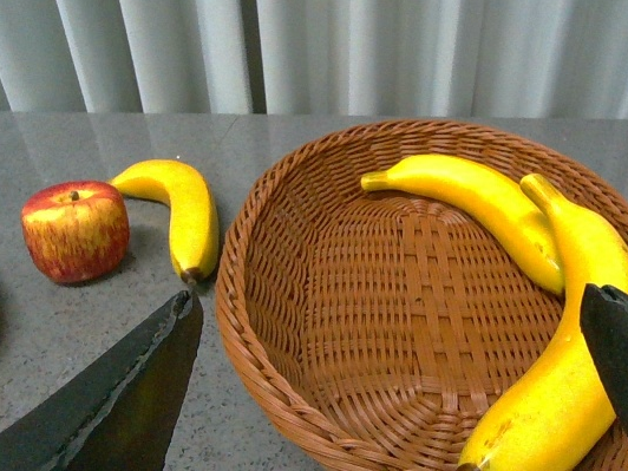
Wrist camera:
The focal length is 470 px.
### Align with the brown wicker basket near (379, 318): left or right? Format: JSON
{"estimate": "right"}

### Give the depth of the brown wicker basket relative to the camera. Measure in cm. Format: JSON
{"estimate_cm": 29.7}

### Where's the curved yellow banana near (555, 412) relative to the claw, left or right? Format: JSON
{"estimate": "right"}

